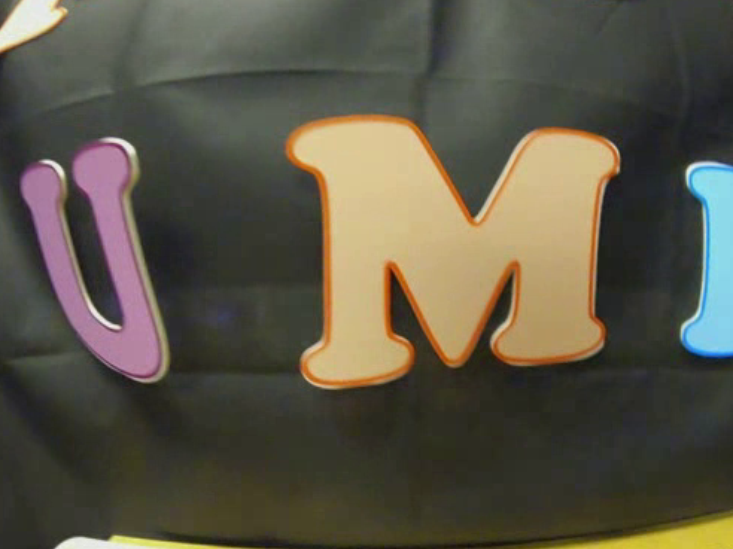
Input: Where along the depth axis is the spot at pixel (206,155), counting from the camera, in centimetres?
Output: 51.0 centimetres
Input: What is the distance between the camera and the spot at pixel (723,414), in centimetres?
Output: 52.7 centimetres
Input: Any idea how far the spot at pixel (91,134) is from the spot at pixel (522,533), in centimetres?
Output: 84.8 centimetres
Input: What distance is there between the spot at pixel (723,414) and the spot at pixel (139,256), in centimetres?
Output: 78.1 centimetres
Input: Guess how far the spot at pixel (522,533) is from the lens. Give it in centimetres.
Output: 55.0 centimetres
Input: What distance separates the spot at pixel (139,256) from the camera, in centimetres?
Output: 42.4 centimetres
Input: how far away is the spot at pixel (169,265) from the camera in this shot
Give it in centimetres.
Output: 51.9 centimetres
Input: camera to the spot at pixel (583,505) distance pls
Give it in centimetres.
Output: 54.3 centimetres
